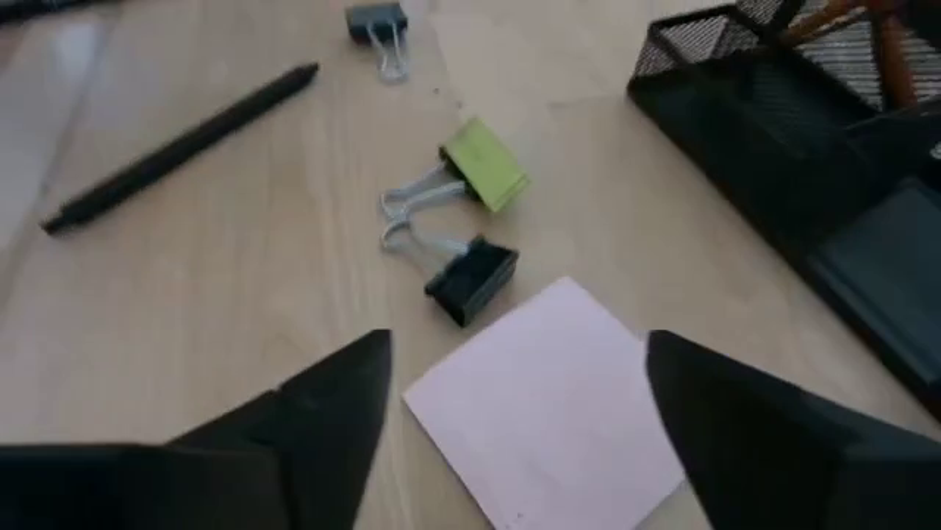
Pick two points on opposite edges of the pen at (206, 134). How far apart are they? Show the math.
Real size ≈ 14.3 cm
Edges: (46, 231), (318, 67)
Apparent size = sqrt((318 - 46)^2 + (231 - 67)^2) = 318 px
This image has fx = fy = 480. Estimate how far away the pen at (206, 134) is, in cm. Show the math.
Distance = focal length * real size / apparent size = 480 * 14.3 / 318 = 21.6 cm
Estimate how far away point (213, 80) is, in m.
0.254
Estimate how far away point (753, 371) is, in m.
0.082
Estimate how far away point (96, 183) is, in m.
0.211
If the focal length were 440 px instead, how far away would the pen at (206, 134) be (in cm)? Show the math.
Distance = focal length * real size / apparent size = 440 * 14.3 / 318 = 19.8 cm
